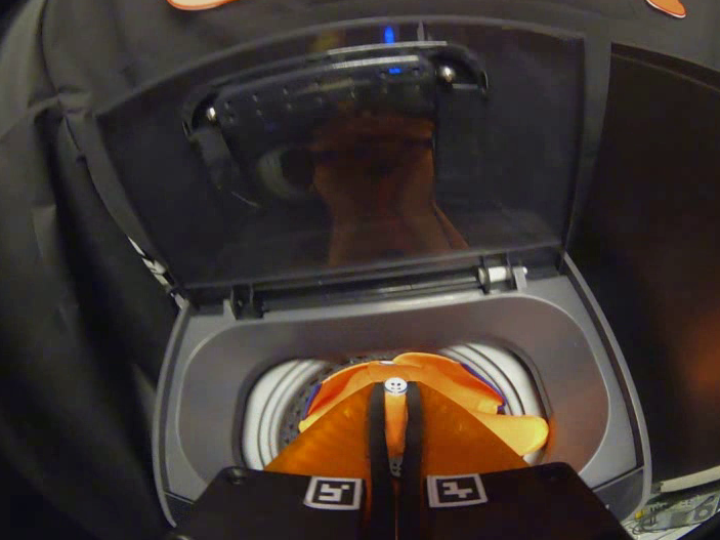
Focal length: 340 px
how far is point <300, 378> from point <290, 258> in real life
The vector from point <290, 258> to point <300, 378> has a length of 16.1 centimeters.
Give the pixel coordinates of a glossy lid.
<346, 168>
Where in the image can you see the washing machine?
<203, 384>
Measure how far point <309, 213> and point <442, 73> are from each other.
The 3D distance between point <309, 213> and point <442, 73> comes to 16.4 centimeters.
